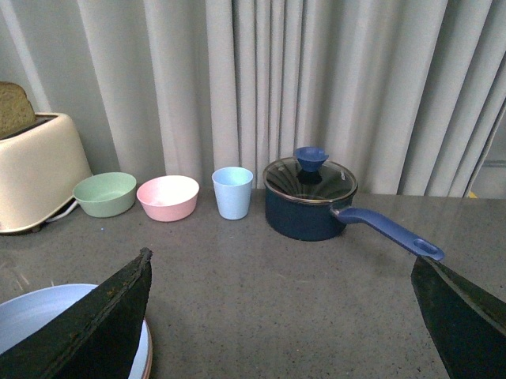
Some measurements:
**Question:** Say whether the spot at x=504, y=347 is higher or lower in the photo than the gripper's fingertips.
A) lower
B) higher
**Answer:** A

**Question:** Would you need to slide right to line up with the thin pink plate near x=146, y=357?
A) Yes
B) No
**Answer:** B

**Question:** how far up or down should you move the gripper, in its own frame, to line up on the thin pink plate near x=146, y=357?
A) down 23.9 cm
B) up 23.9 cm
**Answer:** A

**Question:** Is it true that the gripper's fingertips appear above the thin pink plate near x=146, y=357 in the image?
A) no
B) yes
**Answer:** B

